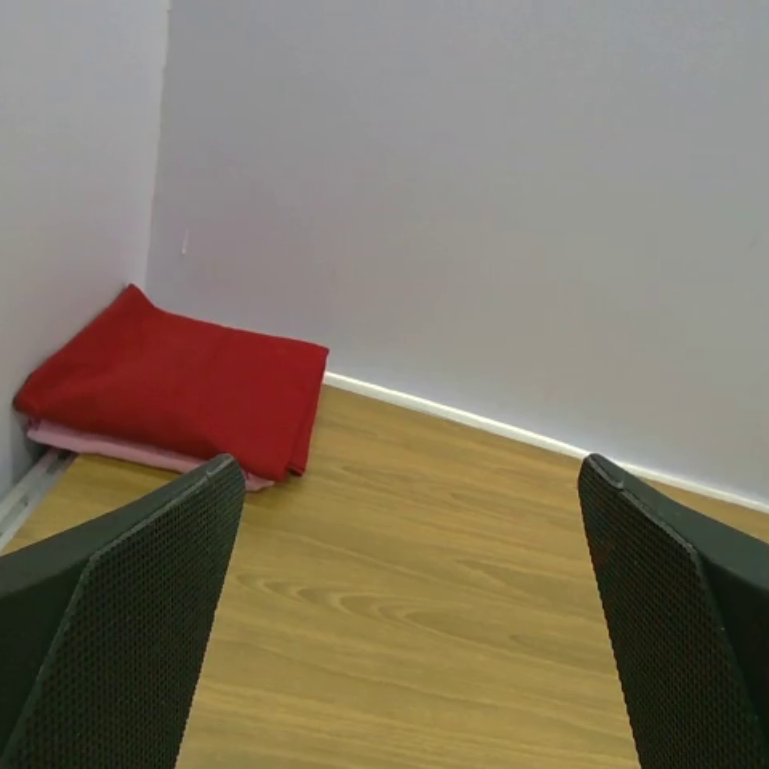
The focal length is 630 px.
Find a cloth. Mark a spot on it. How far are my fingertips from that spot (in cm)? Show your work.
Where the fingertips would meet: pixel (406, 471), depth: about 14.9 cm
Cloth: pixel (164, 380), depth: about 59.2 cm
Forward = object depth - fingertip depth = 59.2 - 14.9 = 44.3 cm
Right of the fingertips: about -24.9 cm
Down from the fingertips: about -3.0 cm
Distance = sqrt(forward^2 + right^2 + down^2) = sqrt(44.3^2 + (-24.9)^2 + (-3.0)^2) = 50.9 cm
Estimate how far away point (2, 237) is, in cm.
44.6
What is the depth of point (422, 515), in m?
0.639
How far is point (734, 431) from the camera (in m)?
0.833
